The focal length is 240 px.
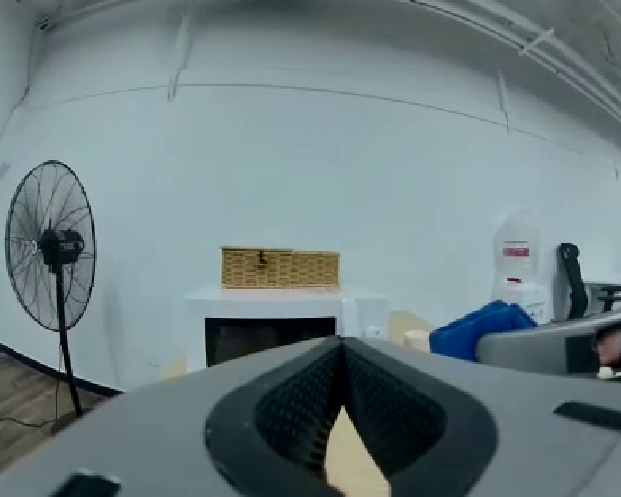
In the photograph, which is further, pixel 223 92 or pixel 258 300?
pixel 223 92

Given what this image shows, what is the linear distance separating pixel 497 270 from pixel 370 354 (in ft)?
6.391

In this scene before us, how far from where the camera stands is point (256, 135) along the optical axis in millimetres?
1413

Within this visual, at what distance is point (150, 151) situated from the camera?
1371 mm

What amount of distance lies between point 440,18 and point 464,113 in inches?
45.76

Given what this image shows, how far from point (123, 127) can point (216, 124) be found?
0.719m

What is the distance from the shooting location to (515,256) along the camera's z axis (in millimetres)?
1331

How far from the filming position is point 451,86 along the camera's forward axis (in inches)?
59.42

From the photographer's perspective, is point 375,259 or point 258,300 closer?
point 258,300

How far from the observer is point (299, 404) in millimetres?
82

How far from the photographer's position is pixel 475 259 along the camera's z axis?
1.490m

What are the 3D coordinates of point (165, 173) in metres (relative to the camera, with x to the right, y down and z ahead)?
(-0.923, -0.447, 1.377)

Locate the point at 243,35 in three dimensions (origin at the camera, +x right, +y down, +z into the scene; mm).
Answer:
(-566, -1609, 1420)

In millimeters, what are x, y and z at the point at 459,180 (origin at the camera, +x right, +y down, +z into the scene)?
(1076, -480, 1487)

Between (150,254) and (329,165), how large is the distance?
4.069 ft

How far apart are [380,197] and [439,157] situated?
22.39 inches

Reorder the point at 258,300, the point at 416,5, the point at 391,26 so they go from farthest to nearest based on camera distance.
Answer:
the point at 391,26
the point at 416,5
the point at 258,300

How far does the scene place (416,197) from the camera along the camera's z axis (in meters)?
1.467

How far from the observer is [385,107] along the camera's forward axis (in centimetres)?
146.9

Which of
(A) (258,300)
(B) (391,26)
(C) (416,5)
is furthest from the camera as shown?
(B) (391,26)

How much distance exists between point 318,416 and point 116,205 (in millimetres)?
1819

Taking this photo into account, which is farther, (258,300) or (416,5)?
(416,5)

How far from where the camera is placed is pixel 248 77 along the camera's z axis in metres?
1.415
